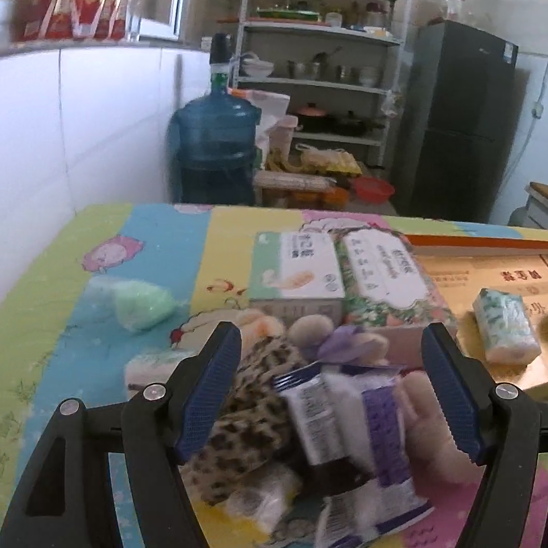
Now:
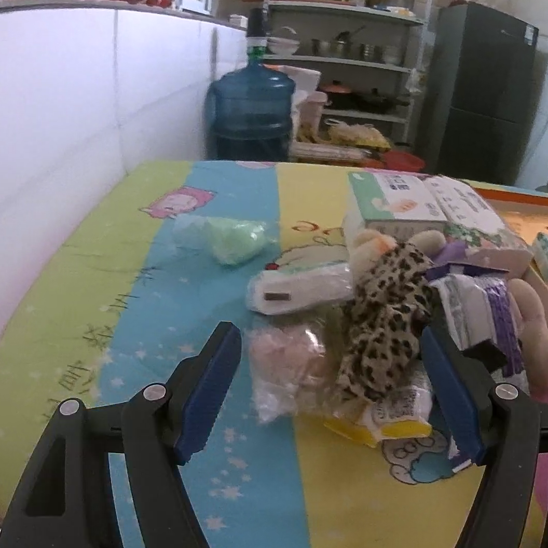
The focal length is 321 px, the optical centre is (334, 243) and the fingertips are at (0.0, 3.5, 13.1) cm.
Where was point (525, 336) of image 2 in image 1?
[422, 435]
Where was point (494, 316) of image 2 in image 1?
[370, 425]
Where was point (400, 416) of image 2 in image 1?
[249, 516]
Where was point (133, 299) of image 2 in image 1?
[54, 358]
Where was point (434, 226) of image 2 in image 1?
[328, 304]
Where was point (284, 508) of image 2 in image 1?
out of view
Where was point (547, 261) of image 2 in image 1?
[487, 325]
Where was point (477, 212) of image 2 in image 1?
[394, 278]
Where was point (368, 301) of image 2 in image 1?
[233, 395]
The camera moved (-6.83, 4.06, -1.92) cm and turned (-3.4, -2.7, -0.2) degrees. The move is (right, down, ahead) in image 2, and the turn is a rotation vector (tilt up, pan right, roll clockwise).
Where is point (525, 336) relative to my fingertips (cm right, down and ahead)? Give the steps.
Same point in image 1: (422, 435)
Lens distortion: too large to triangulate
Depth ≈ 17.8 cm
Right of the camera ≈ 12.6 cm
Down from the camera ≈ 6.1 cm
From the fingertips = (right, down, depth) − fingertips = (12.6, 6.1, 17.8) − (0.0, 3.5, 13.1) = (12.6, 2.6, 4.7) cm
Would the fingertips close on that exact spot? no
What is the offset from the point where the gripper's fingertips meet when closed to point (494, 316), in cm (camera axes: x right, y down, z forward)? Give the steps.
Same point in image 1: (370, 425)
Lens distortion: too large to triangulate
Depth ≈ 16.5 cm
Right of the camera ≈ 9.2 cm
Down from the camera ≈ 4.2 cm
From the fingertips = (right, down, depth) − fingertips = (9.2, 4.2, 16.5) − (0.0, 3.5, 13.1) = (9.2, 0.7, 3.4) cm
Would the fingertips close on that exact spot? no
